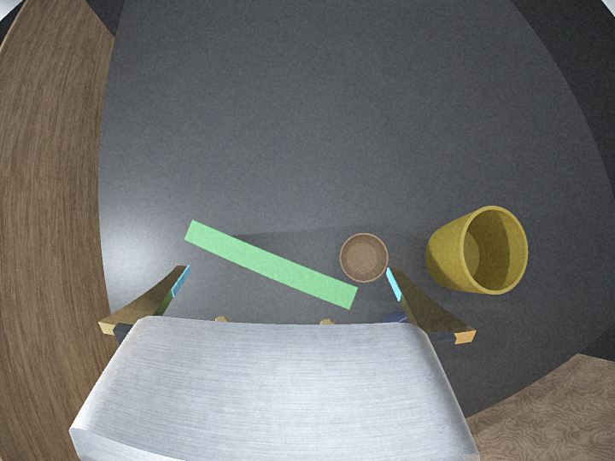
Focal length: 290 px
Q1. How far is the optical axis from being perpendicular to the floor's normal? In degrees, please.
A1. 81

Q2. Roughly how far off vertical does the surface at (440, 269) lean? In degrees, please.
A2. 2

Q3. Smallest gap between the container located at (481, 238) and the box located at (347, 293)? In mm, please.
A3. 125

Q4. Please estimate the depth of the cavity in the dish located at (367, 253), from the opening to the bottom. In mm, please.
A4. 21

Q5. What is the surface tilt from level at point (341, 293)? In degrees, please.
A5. 0

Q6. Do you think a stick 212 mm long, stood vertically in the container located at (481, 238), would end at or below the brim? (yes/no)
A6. No

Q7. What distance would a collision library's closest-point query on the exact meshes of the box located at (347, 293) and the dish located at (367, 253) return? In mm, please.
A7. 9

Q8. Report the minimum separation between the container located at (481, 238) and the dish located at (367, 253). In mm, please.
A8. 64

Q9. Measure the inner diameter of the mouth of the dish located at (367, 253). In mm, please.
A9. 64

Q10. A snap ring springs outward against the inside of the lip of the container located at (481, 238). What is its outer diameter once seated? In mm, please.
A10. 98

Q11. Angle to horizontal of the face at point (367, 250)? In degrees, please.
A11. 1

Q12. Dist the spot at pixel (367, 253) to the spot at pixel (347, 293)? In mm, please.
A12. 147

